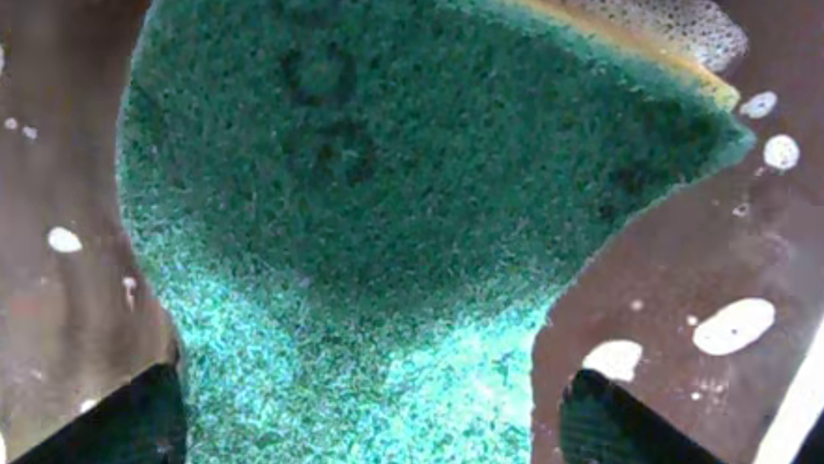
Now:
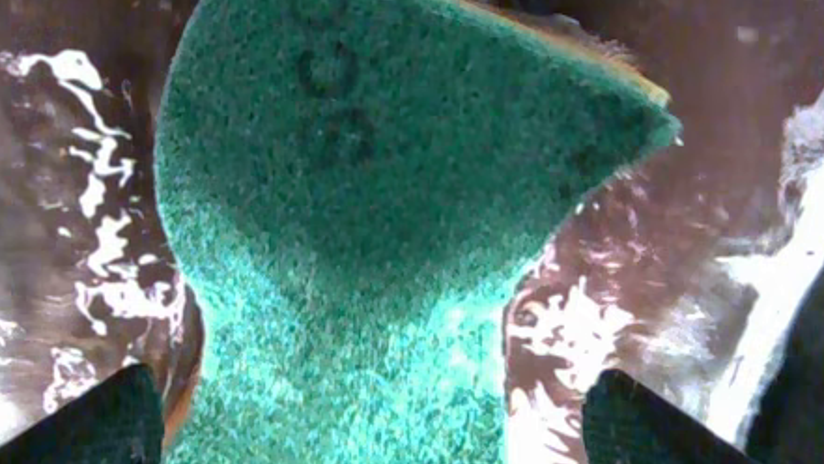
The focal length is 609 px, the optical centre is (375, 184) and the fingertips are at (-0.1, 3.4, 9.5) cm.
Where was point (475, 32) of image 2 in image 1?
[501, 30]
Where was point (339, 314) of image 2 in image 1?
[335, 342]
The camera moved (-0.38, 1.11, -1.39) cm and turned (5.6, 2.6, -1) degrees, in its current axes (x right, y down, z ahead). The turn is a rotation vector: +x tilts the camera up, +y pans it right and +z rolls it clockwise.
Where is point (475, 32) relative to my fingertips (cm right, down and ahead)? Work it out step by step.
In image 1: (501, 30)
Lens distortion: small
Corrected for the turn = (501, 30) rotated by (-5.6, -2.6, 1) degrees = (472, 95)
Disparity in y = 95 - 32 = 63 px
Pixels from centre = 95 - 184 = -89 px
Depth = (focal length × move down - pixels from centre × move ahead) / disparity = (609 × 1.11 - (-89) × (-1.39)) / 63 = (675.99 - 123.71) / 63 = 552.28 / 63 = 8.8 cm
Right of the camera = (x - centre x) × depth / focal length = (475 - 375) × 8.8 / 609 = 1.4 cm
Down from the camera = (y - centre y) × depth / focal length = (32 - 184) × 8.8 / 609 = -2.2 cm
From the fingertips = (right, down, depth) - fingertips = (1.4, -2.2, 8.8) - (-0.1, 3.4, 9.5) = (1.5, -5.6, -0.7) cm
Is that point where the fingertips would close? no
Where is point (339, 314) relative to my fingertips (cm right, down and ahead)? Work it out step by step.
In image 1: (335, 342)
Lens distortion: small
Corrected for the turn = (335, 342) rotated by (-5.6, -2.6, 1) degrees = (302, 407)
Disparity in y = 407 - 314 = 93 px
Pixels from centre = 407 - 184 = 223 px
Depth = (focal length × move down - pixels from centre × move ahead) / disparity = (609 × 1.11 - 223 × (-1.39)) / 93 = (675.99 - (-309.97)) / 93 = 985.96 / 93 = 10.6 cm
Right of the camera = (x - centre x) × depth / focal length = (339 - 375) × 10.6 / 609 = -0.6 cm
Down from the camera = (y - centre y) × depth / focal length = (314 - 184) × 10.6 / 609 = 2.3 cm
From the fingertips = (right, down, depth) - fingertips = (-0.6, 2.3, 10.6) - (-0.1, 3.4, 9.5) = (-0.5, -1.1, 1.1) cm
Is that point where the fingertips would close? maybe
